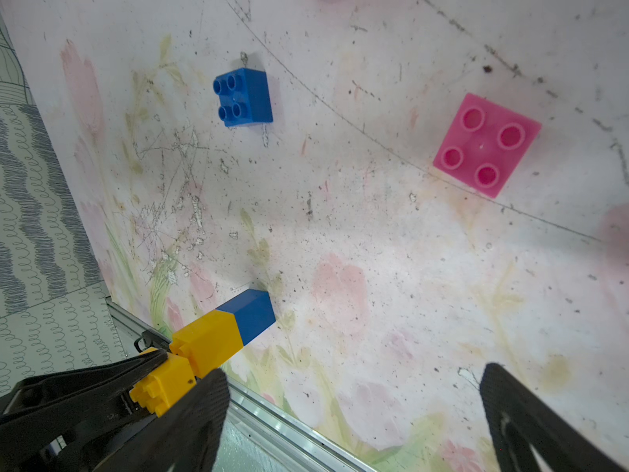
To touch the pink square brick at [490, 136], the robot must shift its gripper 6 cm right, 7 cm up and 5 cm forward.
